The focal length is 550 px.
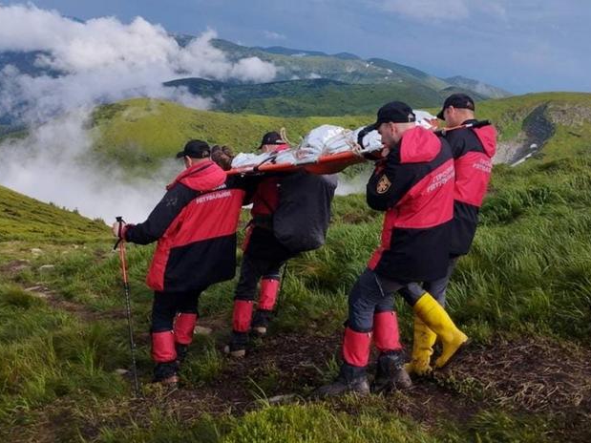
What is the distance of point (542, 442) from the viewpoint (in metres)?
4.03

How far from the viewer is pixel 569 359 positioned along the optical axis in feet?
17.6

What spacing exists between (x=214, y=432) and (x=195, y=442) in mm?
167

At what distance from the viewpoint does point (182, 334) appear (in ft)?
22.5

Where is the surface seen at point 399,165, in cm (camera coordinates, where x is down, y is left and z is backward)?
(-48, -89, -468)

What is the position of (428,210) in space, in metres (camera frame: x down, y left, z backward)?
(-0.10, -1.18, -4.90)

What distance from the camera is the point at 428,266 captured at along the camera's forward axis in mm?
4966

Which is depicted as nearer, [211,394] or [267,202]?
[211,394]

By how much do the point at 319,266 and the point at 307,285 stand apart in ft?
1.34

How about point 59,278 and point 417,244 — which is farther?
point 59,278

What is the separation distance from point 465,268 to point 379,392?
3002 mm

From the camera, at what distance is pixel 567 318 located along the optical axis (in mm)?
5889

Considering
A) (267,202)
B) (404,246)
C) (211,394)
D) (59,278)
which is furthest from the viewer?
(59,278)

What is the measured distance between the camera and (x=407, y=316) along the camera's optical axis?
7.02 metres

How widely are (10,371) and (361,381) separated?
3986mm

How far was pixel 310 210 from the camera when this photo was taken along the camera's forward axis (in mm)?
6590

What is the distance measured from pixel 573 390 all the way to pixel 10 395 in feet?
18.3

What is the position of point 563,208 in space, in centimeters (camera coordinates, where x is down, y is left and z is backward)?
(-24, -492, -1007)

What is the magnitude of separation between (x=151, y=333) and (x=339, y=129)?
3254 millimetres

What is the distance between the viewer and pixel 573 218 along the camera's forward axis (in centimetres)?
846

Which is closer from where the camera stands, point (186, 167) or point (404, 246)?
point (404, 246)

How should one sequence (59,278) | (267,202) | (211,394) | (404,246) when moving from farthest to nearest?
(59,278) → (267,202) → (211,394) → (404,246)

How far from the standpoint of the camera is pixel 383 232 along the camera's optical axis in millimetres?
5173
